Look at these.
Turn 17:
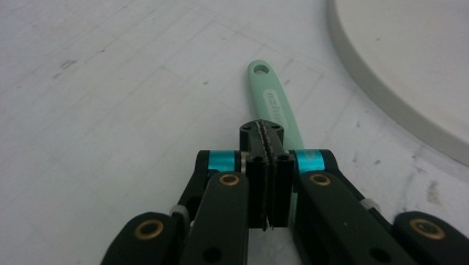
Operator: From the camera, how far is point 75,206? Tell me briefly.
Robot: I'd estimate 10.3 centimeters.
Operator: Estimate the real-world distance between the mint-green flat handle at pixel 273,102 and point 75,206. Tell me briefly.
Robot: Straight line: 10.3 centimeters.
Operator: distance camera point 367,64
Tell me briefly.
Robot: 12.3 centimeters or so.
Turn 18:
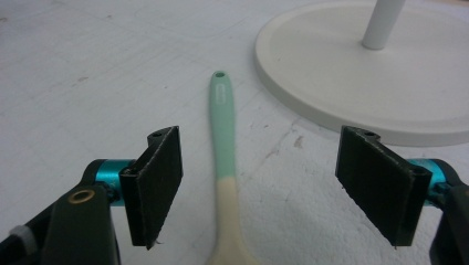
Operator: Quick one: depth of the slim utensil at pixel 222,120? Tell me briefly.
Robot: Looks like 17.1 centimeters.
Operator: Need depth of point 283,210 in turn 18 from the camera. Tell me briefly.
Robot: Point 283,210 in turn 18 sits about 12.7 centimeters away.
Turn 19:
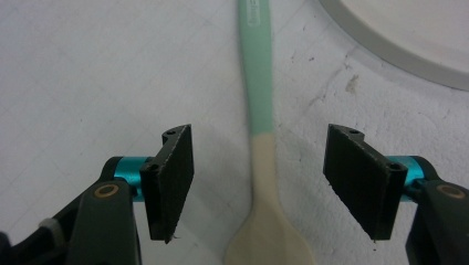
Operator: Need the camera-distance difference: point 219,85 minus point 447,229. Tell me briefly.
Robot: Roughly 8.2 centimeters.
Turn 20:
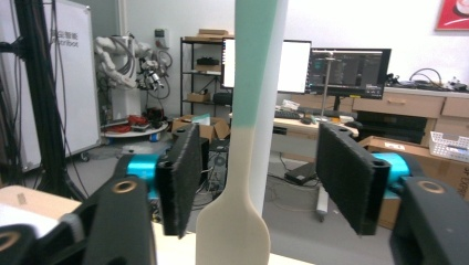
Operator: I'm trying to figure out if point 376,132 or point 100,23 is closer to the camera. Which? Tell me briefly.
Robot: Point 376,132 is closer to the camera.
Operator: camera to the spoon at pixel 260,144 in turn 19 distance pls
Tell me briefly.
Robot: Estimated at 12.1 centimeters.
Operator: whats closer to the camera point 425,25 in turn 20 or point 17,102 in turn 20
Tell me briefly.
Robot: I'd say point 17,102 in turn 20.
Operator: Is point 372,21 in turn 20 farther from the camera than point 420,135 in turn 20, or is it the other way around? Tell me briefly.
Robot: Farther: point 372,21 in turn 20
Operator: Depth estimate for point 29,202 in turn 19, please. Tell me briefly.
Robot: The depth is 12.8 centimeters.
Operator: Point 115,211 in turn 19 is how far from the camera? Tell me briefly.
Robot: Somewhere near 5.6 centimeters.
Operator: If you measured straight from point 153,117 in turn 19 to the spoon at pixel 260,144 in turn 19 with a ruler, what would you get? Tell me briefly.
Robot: About 6.1 centimeters.
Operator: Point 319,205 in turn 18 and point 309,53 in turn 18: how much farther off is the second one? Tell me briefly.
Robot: Depth difference is 8.3 centimeters.
